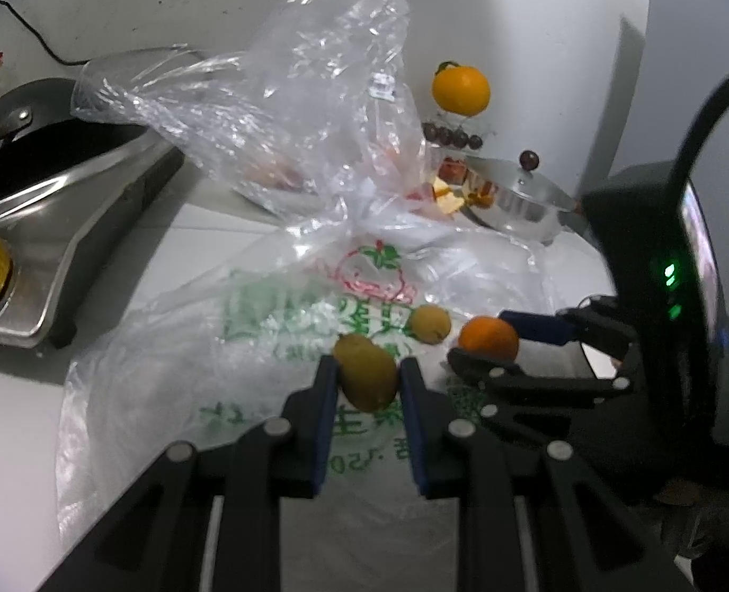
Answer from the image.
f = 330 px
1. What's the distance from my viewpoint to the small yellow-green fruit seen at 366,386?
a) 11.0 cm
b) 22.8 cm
a) 11.0 cm
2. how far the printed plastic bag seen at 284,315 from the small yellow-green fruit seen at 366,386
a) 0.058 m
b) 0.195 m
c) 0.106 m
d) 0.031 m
c) 0.106 m
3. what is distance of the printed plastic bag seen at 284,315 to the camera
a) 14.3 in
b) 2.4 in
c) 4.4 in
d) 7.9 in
d) 7.9 in
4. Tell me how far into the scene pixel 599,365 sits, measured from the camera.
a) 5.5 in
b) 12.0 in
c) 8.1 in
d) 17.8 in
c) 8.1 in
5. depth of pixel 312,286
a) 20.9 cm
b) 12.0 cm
a) 20.9 cm
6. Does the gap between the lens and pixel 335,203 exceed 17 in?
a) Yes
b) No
b) No
